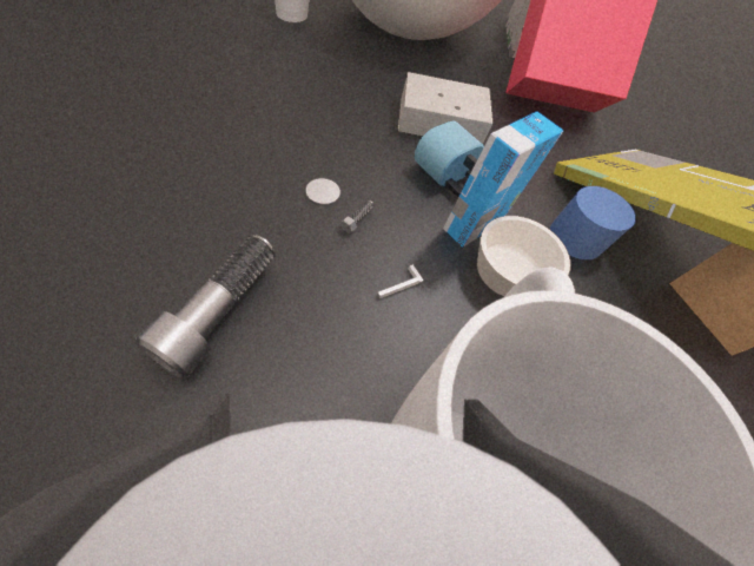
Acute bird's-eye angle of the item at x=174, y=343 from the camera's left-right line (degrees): 63
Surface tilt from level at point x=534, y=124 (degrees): 0
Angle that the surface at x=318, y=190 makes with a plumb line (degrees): 90
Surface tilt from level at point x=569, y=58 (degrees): 43
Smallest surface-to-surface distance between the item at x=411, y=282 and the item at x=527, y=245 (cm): 3.9
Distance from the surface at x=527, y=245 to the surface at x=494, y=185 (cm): 6.5
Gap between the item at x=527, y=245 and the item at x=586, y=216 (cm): 2.2
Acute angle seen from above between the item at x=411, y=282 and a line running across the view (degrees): 29
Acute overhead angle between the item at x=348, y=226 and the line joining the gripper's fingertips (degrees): 54
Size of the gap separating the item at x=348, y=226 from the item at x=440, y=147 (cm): 5.5
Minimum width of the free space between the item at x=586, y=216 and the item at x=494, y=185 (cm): 3.9
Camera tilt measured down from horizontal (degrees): 56
